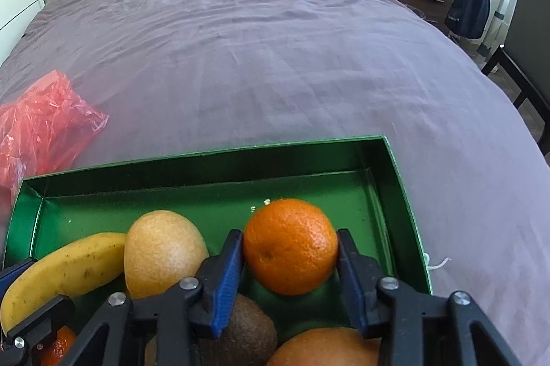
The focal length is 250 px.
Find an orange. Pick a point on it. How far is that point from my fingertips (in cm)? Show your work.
Where the fingertips would meet: pixel (290, 239), depth ≈ 12.9 cm
Orange: pixel (290, 238), depth ≈ 9.8 cm
Forward = object depth − fingertip depth = 9.8 − 12.9 = -3.1 cm
Right of the fingertips ≈ 0.0 cm
Down from the fingertips ≈ -0.9 cm
Total distance = √(forward² + right² + down²) = √((-3.1)² + 0.0² + (-0.9)²) = 3.2 cm
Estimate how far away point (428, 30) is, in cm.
31.1
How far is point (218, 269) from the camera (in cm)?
8.7
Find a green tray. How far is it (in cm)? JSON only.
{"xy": [351, 177], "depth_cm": 15.5}
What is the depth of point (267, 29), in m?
0.265
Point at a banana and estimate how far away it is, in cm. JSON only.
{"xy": [91, 262], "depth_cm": 9.0}
